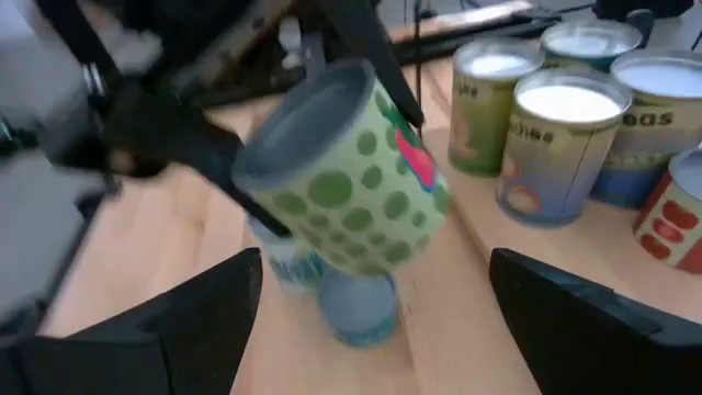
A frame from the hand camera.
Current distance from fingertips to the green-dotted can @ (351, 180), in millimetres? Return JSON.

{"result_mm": 26}

